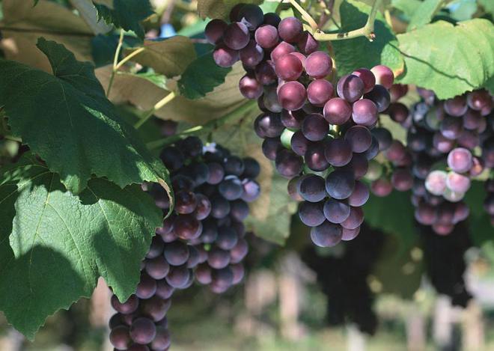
Estimate the purple grape at pixel (288, 67)'s real width, not how big it looks in the image. Answer in cm. -> 2.0 centimeters
If I drew a straight line from the cluster of dark grapes at pixel (306, 114) to the purple grape at pixel (288, 67), how long would it be (cm)? -> 4.0 centimeters
Does the cluster of dark grapes at pixel (306, 114) surpass 17 centimeters in width? -> no
Is the cluster of dark grapes at pixel (306, 114) nearer the camera than the green leaf at pixel (166, 55), or is it the reverse? -> the cluster of dark grapes
Of the grape leaf at pixel (180, 103) and the purple grape at pixel (288, 67), which lies nearer to the camera? -> the purple grape
